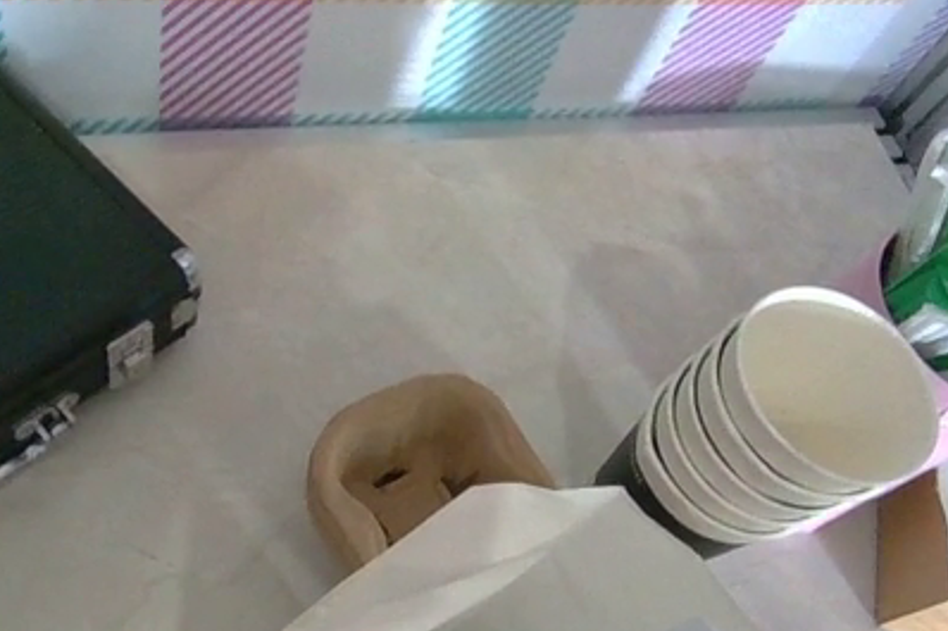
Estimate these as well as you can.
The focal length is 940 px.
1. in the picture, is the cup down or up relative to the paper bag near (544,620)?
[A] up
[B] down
[A]
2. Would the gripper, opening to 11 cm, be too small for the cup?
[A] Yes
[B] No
[B]
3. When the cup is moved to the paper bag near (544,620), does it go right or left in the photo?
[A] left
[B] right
[A]
